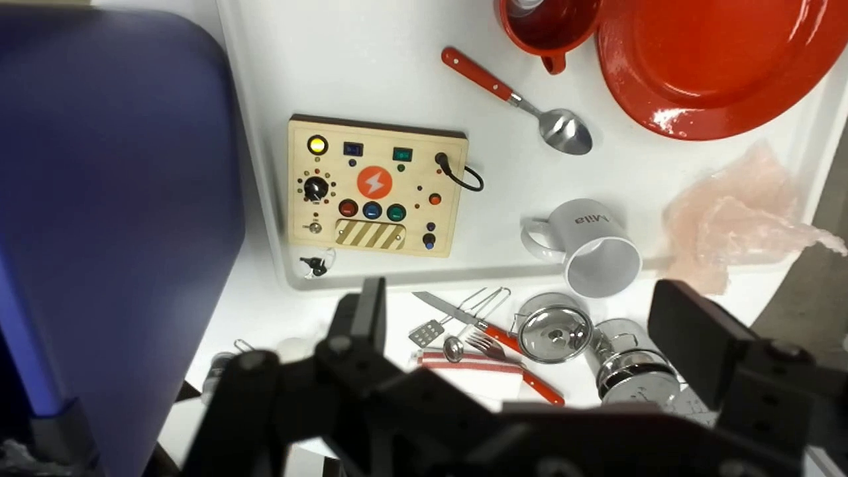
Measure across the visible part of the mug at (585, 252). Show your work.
Real size ≈ 11.7 cm
Edge pixels: (554, 211), (616, 293)
Size in pixels = √((616 − 554)² + (293 − 211)²) = 103 px
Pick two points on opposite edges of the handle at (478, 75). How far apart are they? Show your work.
Real size ≈ 8.7 cm
Edge pixels: (442, 51), (510, 96)
Size in pixels = √((510 − 442)² + (96 − 51)²) = 82 px
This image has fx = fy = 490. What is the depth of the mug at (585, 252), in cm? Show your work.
Depth = focal length × real size / size in pixels = 490 × 11.7 / 103 = 55.7 cm
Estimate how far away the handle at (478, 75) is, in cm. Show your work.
Depth = focal length × real size / size in pixels = 490 × 8.7 / 82 = 52.0 cm
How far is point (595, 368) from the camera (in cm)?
66.1
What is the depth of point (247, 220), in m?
0.597
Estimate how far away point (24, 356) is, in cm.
21.3
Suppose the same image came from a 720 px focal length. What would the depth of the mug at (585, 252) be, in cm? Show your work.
Depth = focal length × real size / size in pixels = 720 × 11.7 / 103 = 81.8 cm
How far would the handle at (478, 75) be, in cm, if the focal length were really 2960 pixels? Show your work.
Depth = focal length × real size / size in pixels = 2960 × 8.7 / 82 = 314.0 cm
